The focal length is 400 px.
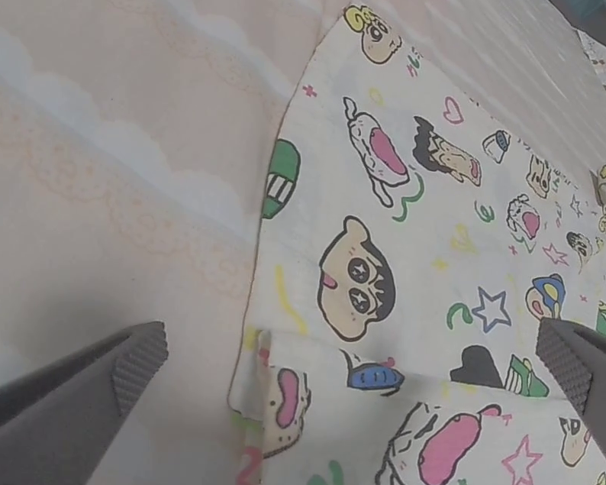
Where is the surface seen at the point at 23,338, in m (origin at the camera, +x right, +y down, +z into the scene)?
(-0.071, 0.028, 0.093)

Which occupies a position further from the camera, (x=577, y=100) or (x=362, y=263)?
(x=577, y=100)

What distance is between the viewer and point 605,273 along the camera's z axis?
0.343m

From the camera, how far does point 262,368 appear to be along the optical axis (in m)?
0.120

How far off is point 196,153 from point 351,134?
8.1cm

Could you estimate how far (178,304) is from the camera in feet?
0.392

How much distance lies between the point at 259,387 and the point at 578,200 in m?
0.385

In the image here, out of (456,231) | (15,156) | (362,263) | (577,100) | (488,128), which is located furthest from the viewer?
(577,100)

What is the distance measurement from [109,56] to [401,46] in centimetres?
18.1

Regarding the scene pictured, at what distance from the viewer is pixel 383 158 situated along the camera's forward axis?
0.194m

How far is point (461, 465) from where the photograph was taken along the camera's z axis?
0.133 metres

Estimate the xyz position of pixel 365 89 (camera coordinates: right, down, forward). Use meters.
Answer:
(0.035, -0.085, 0.209)

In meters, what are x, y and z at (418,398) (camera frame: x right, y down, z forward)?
(0.039, 0.056, 0.136)

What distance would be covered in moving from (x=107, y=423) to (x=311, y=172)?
0.116 meters

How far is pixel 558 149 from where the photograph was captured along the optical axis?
38.2 centimetres

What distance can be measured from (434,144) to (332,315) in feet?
0.455

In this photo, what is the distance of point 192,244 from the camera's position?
128 mm

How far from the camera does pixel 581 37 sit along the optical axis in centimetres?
94.5

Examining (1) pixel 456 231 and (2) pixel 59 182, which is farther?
(1) pixel 456 231

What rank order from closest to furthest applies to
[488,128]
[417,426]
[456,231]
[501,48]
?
[417,426] < [456,231] < [488,128] < [501,48]

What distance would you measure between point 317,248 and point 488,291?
0.109 meters

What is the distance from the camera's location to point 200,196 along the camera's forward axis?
0.441ft

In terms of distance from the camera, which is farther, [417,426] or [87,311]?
[417,426]
